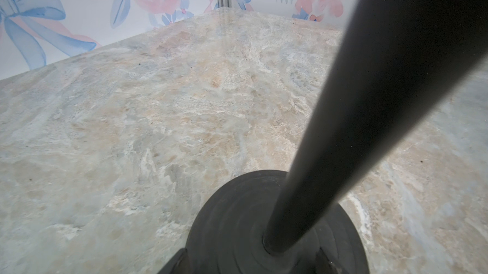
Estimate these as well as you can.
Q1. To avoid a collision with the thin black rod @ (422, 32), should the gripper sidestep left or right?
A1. Left.

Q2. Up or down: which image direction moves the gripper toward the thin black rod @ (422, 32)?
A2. Up.

